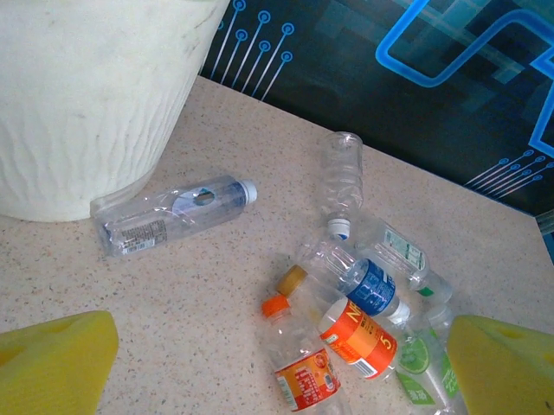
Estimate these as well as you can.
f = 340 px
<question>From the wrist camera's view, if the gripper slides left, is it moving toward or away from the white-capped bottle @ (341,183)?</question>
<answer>away from</answer>
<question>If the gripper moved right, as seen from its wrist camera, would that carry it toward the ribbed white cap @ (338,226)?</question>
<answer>yes</answer>
